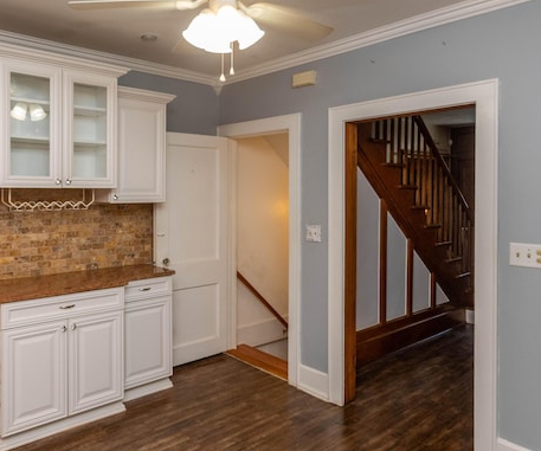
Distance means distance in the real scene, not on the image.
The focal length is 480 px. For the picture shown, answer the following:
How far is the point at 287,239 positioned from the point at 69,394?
287 cm

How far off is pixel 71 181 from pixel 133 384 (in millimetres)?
1530

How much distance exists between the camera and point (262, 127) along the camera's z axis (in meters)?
4.08

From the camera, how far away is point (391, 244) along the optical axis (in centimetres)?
486

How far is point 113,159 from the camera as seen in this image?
338 cm

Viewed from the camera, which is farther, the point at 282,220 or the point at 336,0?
the point at 282,220

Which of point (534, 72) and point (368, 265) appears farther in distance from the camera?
point (368, 265)

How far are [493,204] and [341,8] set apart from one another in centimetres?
139

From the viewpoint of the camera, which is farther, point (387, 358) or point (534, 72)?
point (387, 358)

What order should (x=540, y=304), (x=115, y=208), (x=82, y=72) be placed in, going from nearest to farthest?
(x=540, y=304) < (x=82, y=72) < (x=115, y=208)

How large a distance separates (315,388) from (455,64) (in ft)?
7.88

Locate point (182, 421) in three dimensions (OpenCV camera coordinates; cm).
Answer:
(-59, 133, 313)

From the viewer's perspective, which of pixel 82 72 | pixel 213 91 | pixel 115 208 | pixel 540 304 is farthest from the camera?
pixel 213 91

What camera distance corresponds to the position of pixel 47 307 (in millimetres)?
2871

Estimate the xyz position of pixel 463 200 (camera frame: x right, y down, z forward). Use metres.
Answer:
(2.33, -0.29, 6.04)

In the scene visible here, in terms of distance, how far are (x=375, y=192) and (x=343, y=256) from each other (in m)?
1.34

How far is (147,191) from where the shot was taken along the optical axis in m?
3.71

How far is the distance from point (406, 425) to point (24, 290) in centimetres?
263

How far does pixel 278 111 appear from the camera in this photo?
395 centimetres

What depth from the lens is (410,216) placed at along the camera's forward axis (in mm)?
4924

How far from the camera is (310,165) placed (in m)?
3.69

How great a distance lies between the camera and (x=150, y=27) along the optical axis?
10.3ft

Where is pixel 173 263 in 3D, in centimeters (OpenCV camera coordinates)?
(-85, 33, 413)
